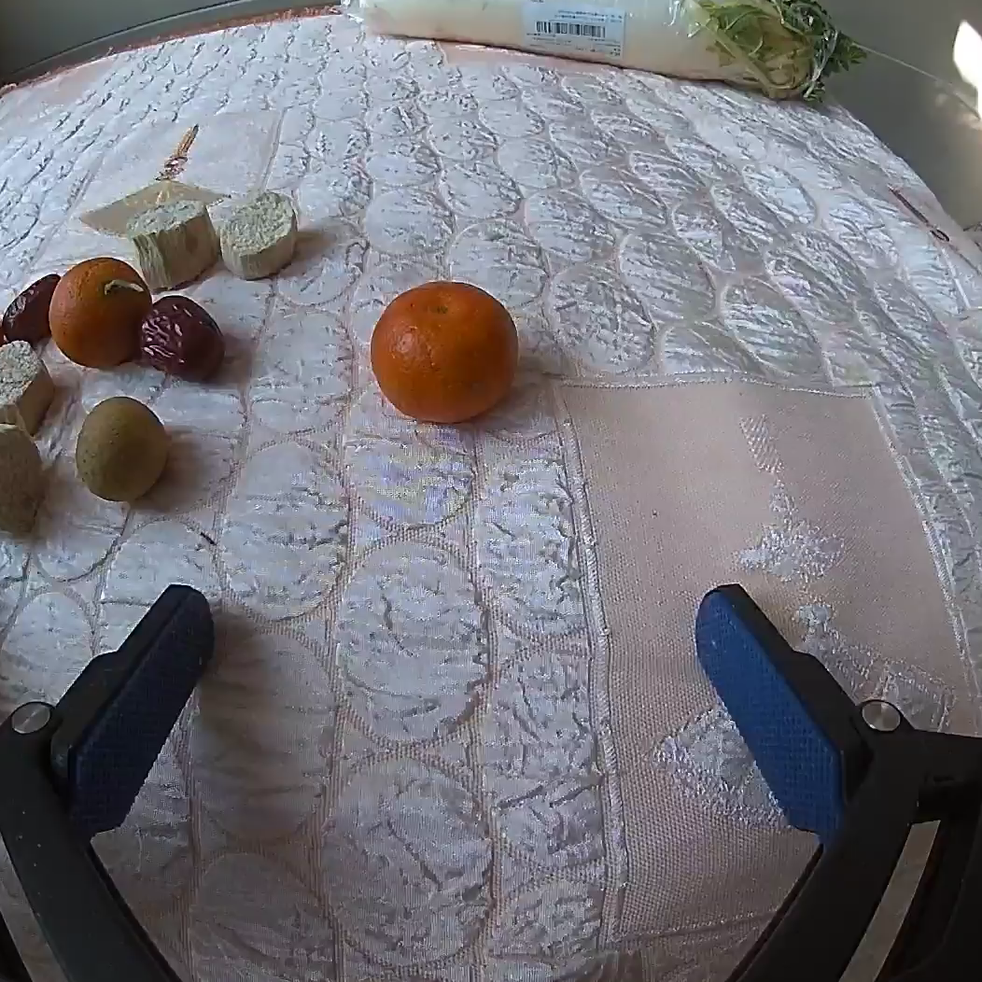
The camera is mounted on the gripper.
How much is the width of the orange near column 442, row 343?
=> 1.3 in
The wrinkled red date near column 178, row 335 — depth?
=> 5.5 in
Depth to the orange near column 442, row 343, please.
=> 4.8 in
